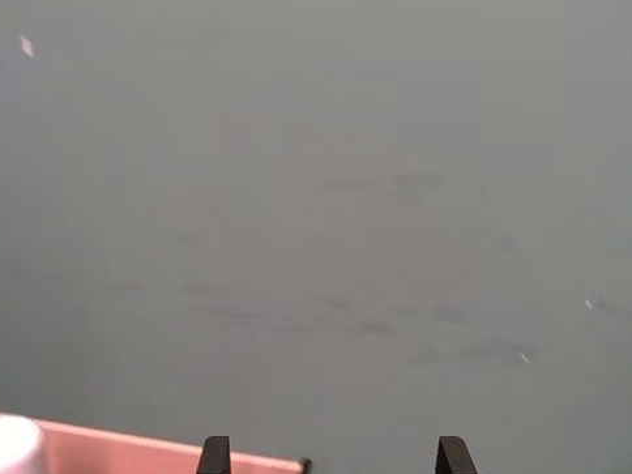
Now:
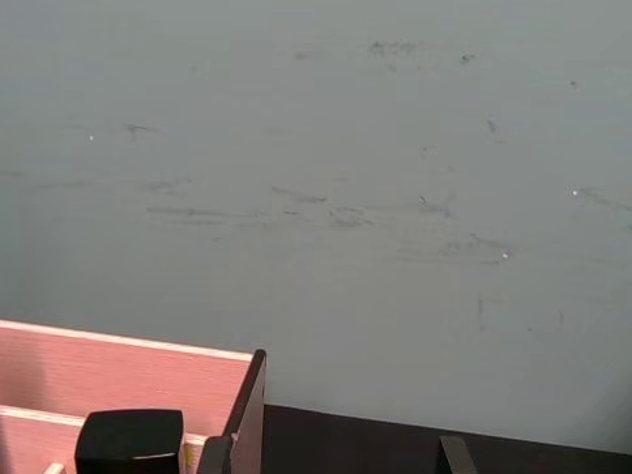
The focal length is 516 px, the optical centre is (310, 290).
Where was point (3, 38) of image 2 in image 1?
[79, 170]
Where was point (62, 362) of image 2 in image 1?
[128, 467]
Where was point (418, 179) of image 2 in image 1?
[442, 290]
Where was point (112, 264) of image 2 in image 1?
[162, 361]
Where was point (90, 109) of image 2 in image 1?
[150, 228]
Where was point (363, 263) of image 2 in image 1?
[393, 363]
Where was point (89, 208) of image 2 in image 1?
[144, 311]
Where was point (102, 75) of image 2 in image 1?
[162, 200]
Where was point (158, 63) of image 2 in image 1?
[212, 191]
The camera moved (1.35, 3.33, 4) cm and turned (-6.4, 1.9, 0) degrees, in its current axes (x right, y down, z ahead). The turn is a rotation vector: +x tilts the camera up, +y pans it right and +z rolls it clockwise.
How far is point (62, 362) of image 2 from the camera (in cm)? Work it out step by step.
Match in image 1: (128, 467)
Lens distortion: small
Without the rotation = (128, 467) rotated by (6.4, -1.9, 0) degrees = (115, 406)
Disparity in x = 115 - 62 = 53 px
Pixels from centre = 115 - 310 = -195 px
Depth = (focal length * move right - pixels from centre * move ahead) / disparity = (516 * 1.35 - (-195) * 4) / 53 = (696.6 - (-780)) / 53 = 1476.6 / 53 = 27.9 cm
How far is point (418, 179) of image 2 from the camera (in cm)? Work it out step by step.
Match in image 1: (442, 290)
Lens distortion: small
Without the rotation = (442, 290) rotated by (6.4, -1.9, 0) degrees = (425, 232)
Disparity in y = 232 - 179 = 53 px
Pixels from centre = 232 - 290 = -58 px
Depth = (focal length * move down - pixels from centre * move ahead) / disparity = (516 * 3.33 - (-58) * 4) / 53 = (1718.28 - (-232)) / 53 = 1950.28 / 53 = 36.8 cm
